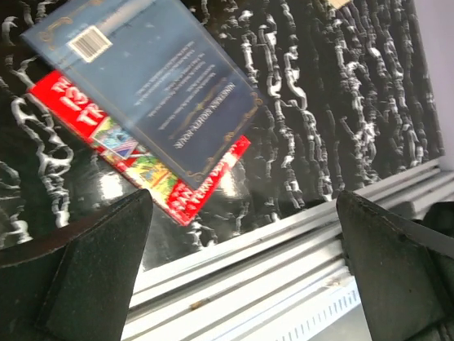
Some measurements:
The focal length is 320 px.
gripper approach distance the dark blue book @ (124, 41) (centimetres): 21
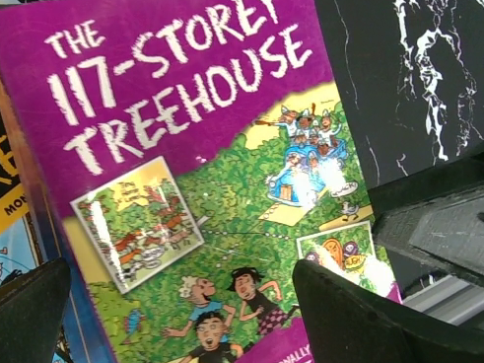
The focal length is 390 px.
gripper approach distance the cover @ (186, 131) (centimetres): 4
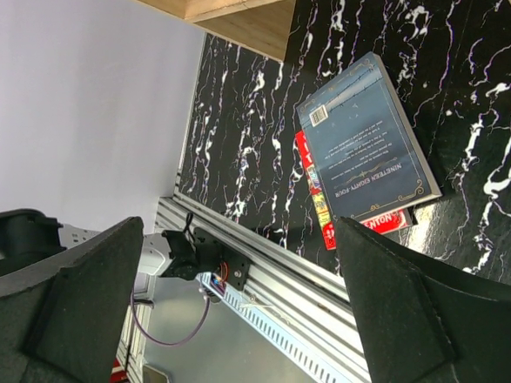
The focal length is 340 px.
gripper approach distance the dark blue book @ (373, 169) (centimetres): 21
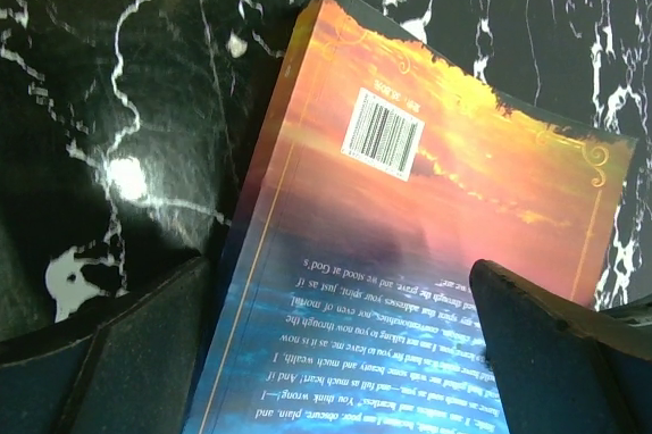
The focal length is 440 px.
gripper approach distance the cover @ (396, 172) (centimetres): 3
